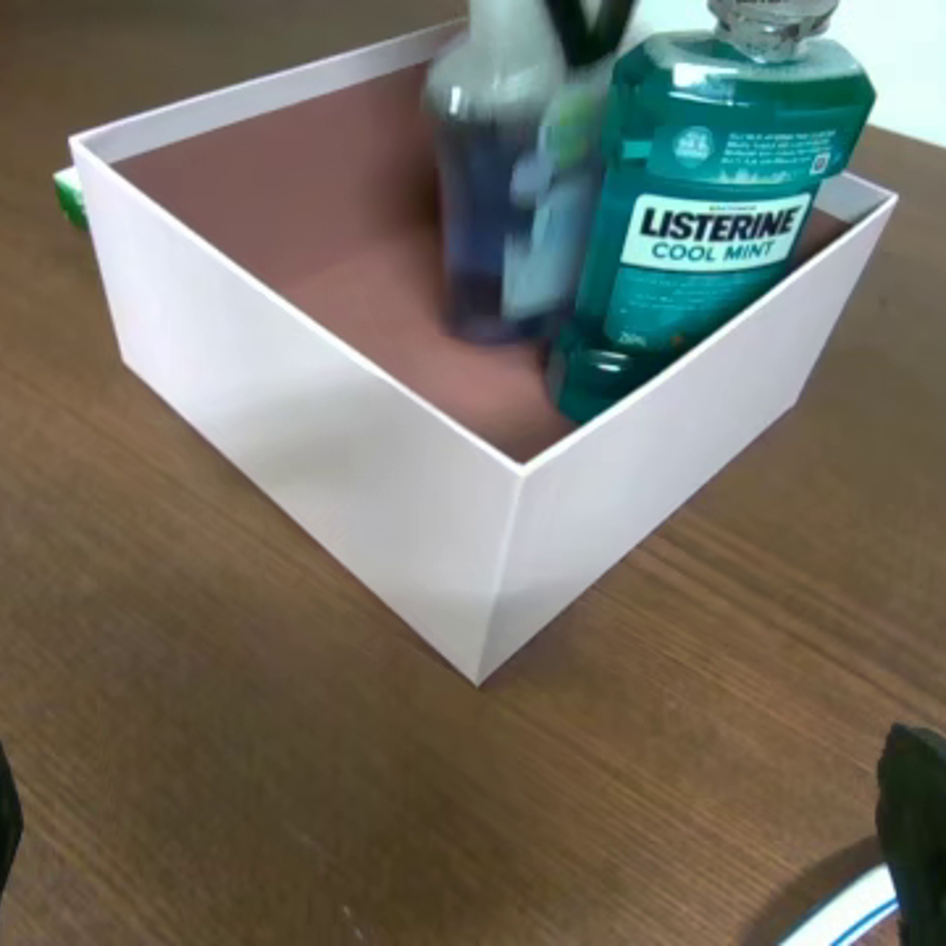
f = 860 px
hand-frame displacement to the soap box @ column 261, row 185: 0.066 metres left, then 0.035 metres up, then 0.274 metres forward.
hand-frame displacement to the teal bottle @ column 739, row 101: 0.084 metres right, then 0.067 metres up, then 0.179 metres forward.
